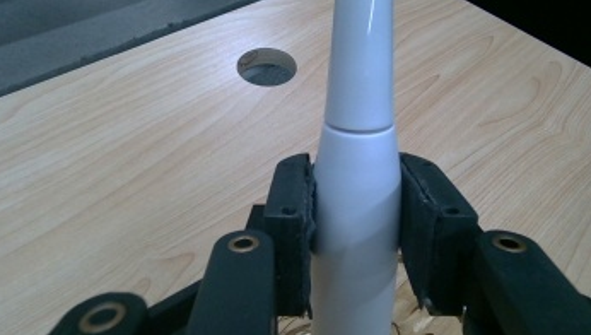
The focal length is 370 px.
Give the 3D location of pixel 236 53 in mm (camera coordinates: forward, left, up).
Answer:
(318, 50, 97)

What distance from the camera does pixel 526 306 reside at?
5.3cm

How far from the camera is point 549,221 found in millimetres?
233

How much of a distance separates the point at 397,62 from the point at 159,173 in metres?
0.218

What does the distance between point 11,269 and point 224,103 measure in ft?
0.527

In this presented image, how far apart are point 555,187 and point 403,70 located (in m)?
0.148

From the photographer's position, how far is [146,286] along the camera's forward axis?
19.8cm

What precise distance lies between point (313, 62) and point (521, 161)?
18.2 cm

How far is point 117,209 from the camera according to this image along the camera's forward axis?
22.4 cm

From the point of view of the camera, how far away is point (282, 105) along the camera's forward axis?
0.930 feet

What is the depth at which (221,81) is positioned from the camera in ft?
0.972

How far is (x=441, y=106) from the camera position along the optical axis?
29.3cm

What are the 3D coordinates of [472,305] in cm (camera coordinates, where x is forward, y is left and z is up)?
(7.2, -3.5, -2.8)

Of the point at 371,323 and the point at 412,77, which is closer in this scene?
the point at 371,323

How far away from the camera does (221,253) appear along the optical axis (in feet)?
0.226

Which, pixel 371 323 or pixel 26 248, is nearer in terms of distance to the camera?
pixel 371 323

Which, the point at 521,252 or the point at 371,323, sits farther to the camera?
the point at 371,323

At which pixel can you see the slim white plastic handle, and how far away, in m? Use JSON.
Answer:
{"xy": [359, 130], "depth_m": 0.086}
